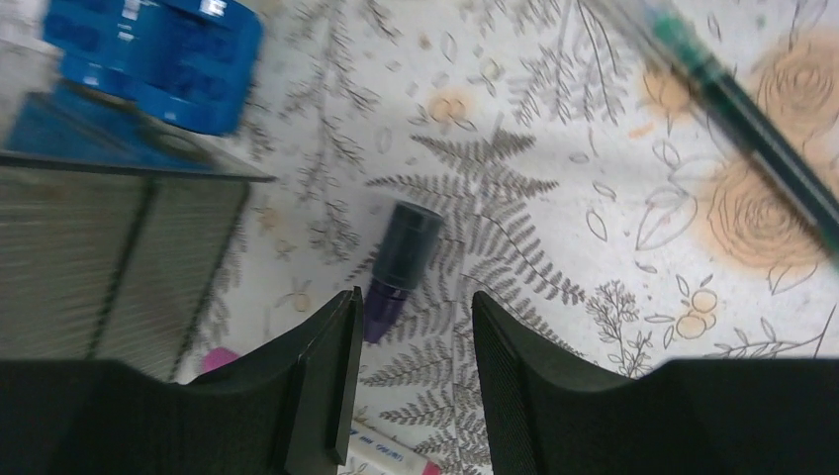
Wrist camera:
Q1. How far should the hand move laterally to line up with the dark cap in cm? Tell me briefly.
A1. Just about 0.2 cm left.

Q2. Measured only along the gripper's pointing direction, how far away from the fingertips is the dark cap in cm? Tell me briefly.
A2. That'd be 1.2 cm.

